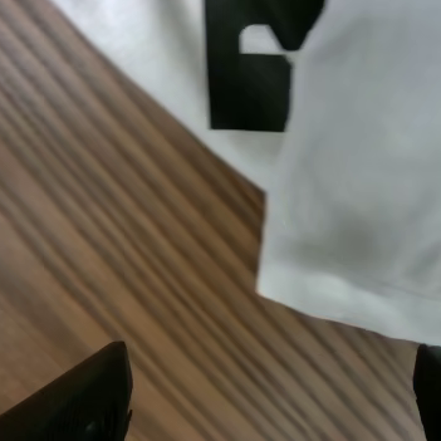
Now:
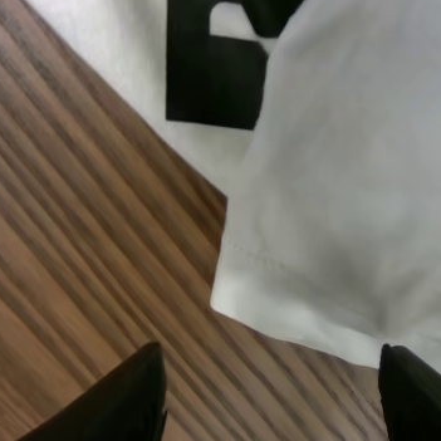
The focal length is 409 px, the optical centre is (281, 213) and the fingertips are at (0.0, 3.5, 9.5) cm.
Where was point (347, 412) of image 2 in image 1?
[388, 387]
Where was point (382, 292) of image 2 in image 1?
[409, 265]
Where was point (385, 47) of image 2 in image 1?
[394, 47]
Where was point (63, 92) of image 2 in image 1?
[120, 114]
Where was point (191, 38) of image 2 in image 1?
[226, 58]
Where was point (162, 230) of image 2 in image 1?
[210, 227]
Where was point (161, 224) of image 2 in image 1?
[208, 221]
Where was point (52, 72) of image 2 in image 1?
[110, 98]
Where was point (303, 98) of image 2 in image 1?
[326, 99]
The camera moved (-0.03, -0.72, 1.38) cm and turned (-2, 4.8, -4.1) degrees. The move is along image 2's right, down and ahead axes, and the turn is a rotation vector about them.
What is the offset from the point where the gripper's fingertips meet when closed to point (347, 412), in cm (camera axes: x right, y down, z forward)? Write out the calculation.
Same point in image 1: (388, 387)
Lens distortion: small
Corrected for the turn = (388, 387) rotated by (2, -4.8, 4.1) degrees = (339, 373)
Shift in y = 373 - 412 = -39 px
Pixels from centre = 373 - 213 = 160 px
Depth = (focal length · move down - pixels from centre · move ahead) / shift = (409 · (-0.72) - 160 · 1.38) / (-39) = (-294.48 - 220.8) / (-39) = -515.28 / (-39) = 13.2 cm
Right of the camera = (x - centre x) · depth / focal length = (347 - 281) · 13.2 / 409 = 2.1 cm
Down from the camera = (y - centre y) · depth / focal length = (412 - 213) · 13.2 / 409 = 6.4 cm
Offset = (right, down, depth) - fingertips = (2.1, 6.4, 13.2) - (0.0, 3.5, 9.5) = (2.1, 2.9, 3.7) cm
Between the fingers? no
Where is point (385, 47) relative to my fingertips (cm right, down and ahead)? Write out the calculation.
Same point in image 1: (394, 47)
Lens distortion: small
Corrected for the turn = (394, 47) rotated by (2, -4.8, 4.1) degrees = (371, 41)
Shift in x = 371 - 385 = -14 px
Pixels from centre = 371 - 281 = 90 px
Depth = (focal length · move right - pixels from centre · move ahead) / shift = (409 · (-0.03) - 90 · 1.38) / (-14) = (-12.27 - 124.2) / (-14) = -136.47 / (-14) = 9.7 cm
Right of the camera = (x - centre x) · depth / focal length = (385 - 281) · 9.7 / 409 = 2.5 cm
Down from the camera = (y - centre y) · depth / focal length = (47 - 213) · 9.7 / 409 = -3.9 cm
Offset = (right, down, depth) - fingertips = (2.5, -3.9, 9.7) - (0.0, 3.5, 9.5) = (2.5, -7.4, 0.2) cm
Between the fingers? no
